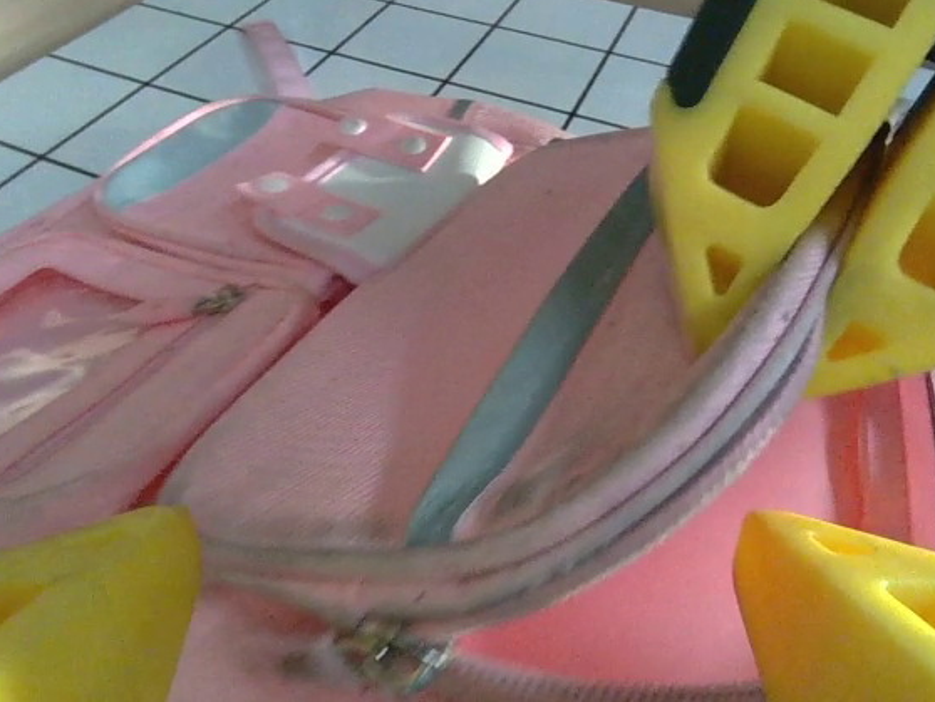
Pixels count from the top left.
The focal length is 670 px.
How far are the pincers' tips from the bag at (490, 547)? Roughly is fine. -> 12 mm
